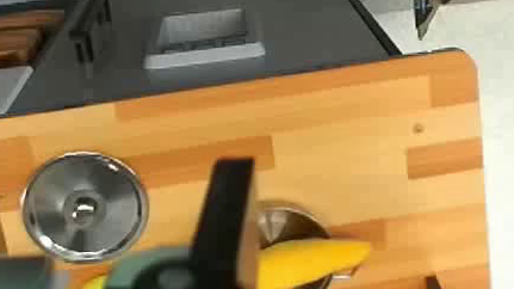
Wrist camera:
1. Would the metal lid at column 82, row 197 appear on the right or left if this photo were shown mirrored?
Right.
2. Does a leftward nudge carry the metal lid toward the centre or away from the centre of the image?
Away from the centre.
